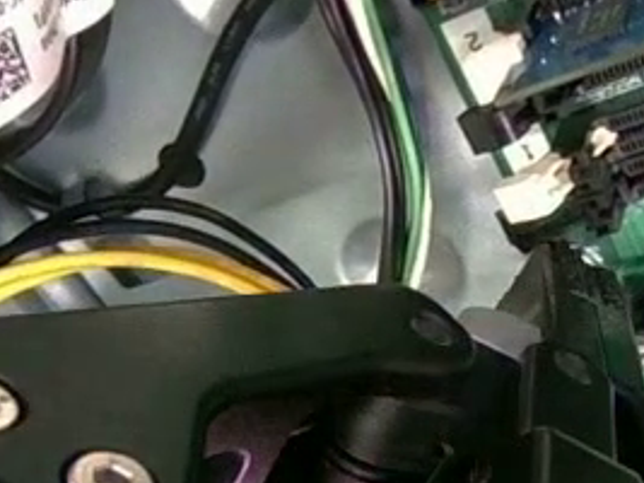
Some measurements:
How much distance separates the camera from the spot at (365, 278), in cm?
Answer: Depth: 20.0 cm.
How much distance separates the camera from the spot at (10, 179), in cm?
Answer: Depth: 21.6 cm.
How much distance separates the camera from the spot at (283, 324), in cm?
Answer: Depth: 10.4 cm.
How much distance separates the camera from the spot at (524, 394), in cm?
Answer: Depth: 11.0 cm.
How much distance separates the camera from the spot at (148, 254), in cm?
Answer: Depth: 13.8 cm.
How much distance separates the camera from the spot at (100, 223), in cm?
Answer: Depth: 13.7 cm.
